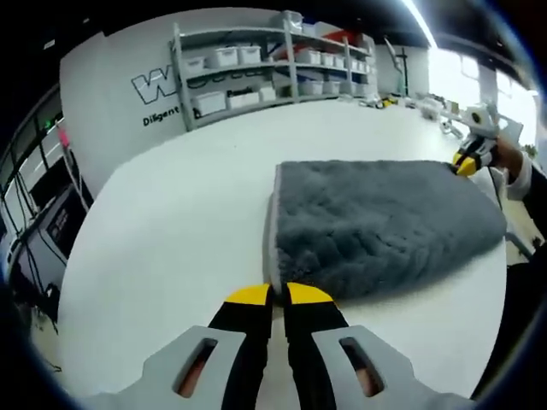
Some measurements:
[INFO] the spot at pixel column 149, row 296 camera distance (cm): 13.2
[INFO] the spot at pixel column 149, row 296 to the spot at pixel column 322, row 84 straight line (cm): 364.6
[INFO] camera range to the spot at pixel column 322, row 84 (cm): 275.8
